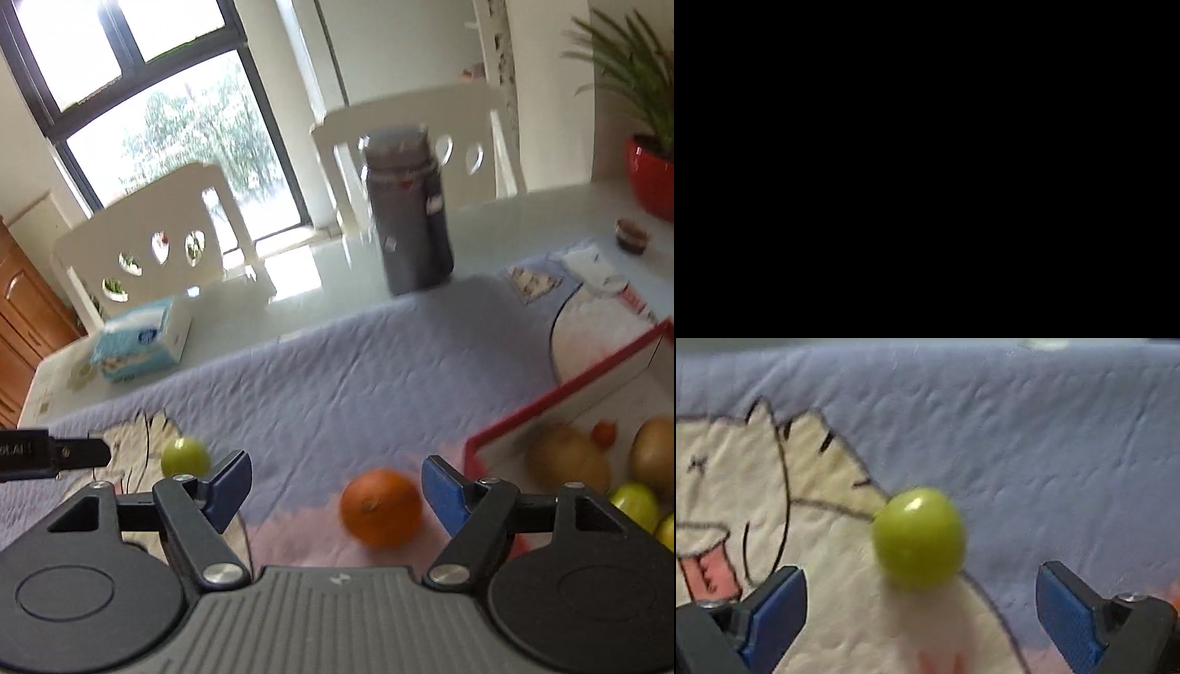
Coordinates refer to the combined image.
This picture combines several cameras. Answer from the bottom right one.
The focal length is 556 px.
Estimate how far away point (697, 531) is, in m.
0.267
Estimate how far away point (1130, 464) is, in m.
0.341
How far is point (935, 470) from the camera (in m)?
0.312
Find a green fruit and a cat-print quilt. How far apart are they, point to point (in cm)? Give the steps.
Green fruit: at (918, 536), depth: about 25.5 cm
Cat-print quilt: at (995, 427), depth: about 33.2 cm
Gap across the image: about 6.9 cm
Depth gap = 33.2 - 25.5 = 7.7 cm
Total distance = sqrt(gap across the image^2 + depth gap^2) = sqrt(6.9^2 + 7.7^2) = 10.3 cm
